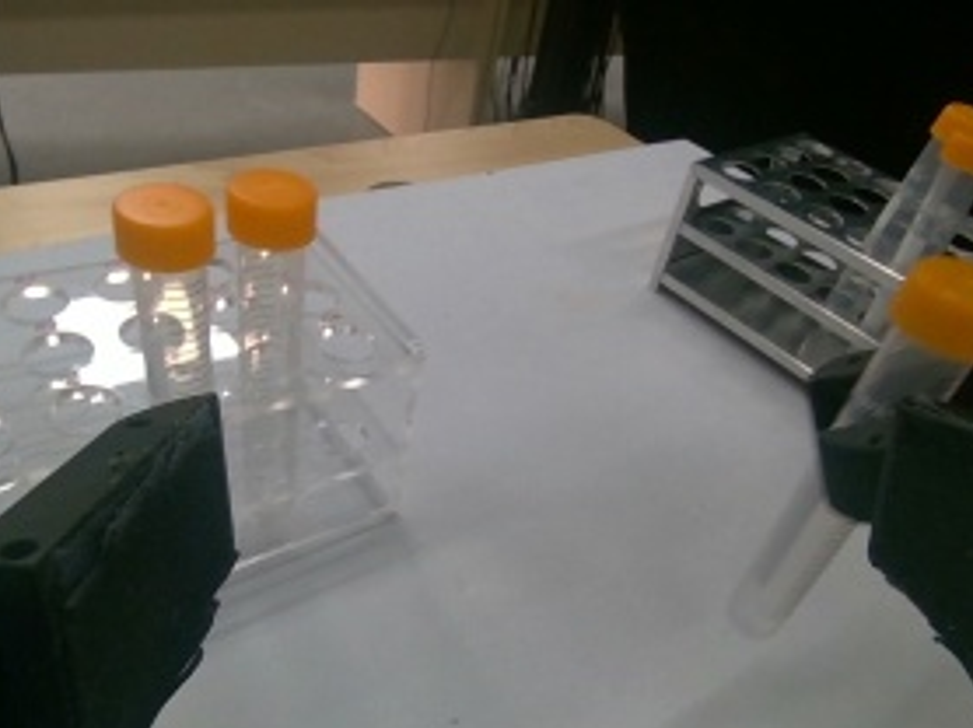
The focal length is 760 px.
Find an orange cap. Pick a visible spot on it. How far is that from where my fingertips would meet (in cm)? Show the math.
Where the fingertips would meet: pixel (541, 463), depth ~ 11.2 cm
Orange cap: pixel (159, 211), depth ~ 15.9 cm
Forward = object depth - fingertip depth = 15.9 - 11.2 = 4.7 cm
Right of the fingertips ~ -7.6 cm
Down from the fingertips ~ -5.0 cm
Distance = sqrt(forward**2 + right**2 + down**2) = sqrt(4.7**2 + (-7.6)**2 + (-5.0)**2) = 10.2 cm
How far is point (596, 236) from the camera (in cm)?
44.9
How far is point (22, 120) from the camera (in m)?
1.874
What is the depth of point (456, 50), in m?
1.668
